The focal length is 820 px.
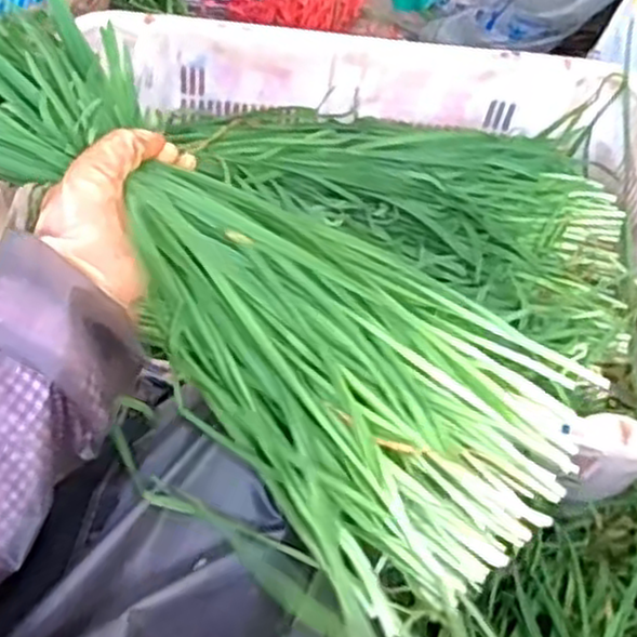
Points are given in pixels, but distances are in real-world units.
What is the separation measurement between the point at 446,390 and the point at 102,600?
22.0 cm

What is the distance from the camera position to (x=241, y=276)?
0.453 meters

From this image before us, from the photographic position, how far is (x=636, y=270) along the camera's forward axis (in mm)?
882

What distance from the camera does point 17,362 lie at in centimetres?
39.7

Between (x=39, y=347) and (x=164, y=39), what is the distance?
631 millimetres

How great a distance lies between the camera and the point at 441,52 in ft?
3.037

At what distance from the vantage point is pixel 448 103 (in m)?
0.962

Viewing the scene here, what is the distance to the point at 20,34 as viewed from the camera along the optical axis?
0.481m

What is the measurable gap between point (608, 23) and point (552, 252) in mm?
487

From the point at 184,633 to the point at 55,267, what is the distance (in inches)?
8.51

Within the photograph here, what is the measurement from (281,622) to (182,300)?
0.667 ft

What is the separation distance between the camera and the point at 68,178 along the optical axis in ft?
1.462

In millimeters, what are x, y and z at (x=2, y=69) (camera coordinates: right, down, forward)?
(-188, -149, 457)

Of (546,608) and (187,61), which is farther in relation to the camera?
(187,61)

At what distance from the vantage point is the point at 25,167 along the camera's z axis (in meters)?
0.462

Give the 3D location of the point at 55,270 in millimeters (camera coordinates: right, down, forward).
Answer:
(-132, -24, 393)

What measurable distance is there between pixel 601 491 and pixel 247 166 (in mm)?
472

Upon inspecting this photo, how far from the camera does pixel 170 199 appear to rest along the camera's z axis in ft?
1.514

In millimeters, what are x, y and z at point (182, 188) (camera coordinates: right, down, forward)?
(-82, -78, 472)

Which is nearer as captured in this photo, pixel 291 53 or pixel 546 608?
pixel 546 608
